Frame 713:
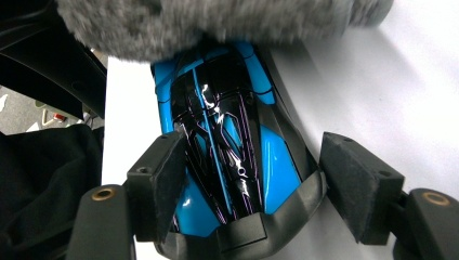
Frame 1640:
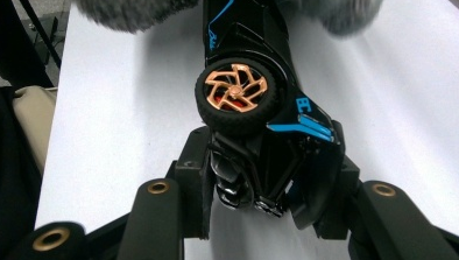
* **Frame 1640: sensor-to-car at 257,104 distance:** 6 cm
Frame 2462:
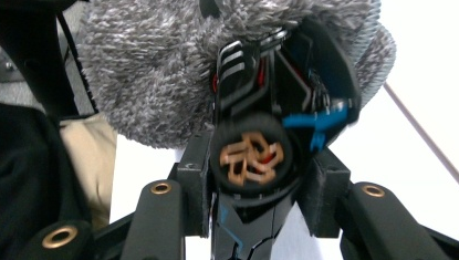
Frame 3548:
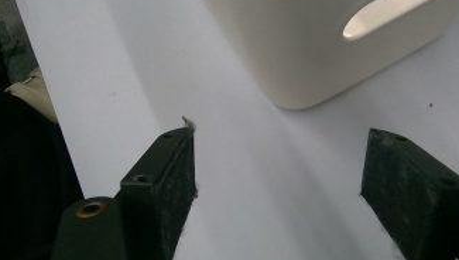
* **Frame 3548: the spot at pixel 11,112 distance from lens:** 41 cm
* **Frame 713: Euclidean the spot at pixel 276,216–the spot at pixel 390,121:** 8 cm
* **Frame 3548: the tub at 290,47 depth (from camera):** 16 cm
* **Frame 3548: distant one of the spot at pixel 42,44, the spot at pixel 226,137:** the spot at pixel 42,44
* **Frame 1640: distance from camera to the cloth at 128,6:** 12 cm
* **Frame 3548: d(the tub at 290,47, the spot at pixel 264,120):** 10 cm
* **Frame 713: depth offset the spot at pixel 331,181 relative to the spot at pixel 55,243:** -13 cm
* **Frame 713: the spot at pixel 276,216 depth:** 7 cm
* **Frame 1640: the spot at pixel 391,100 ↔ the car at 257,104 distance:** 12 cm
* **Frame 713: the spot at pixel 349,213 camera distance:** 7 cm
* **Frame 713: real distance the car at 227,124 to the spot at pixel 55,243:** 22 cm
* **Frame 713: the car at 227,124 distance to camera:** 9 cm
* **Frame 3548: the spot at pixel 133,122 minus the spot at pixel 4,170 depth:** -7 cm
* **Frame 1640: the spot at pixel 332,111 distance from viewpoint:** 14 cm
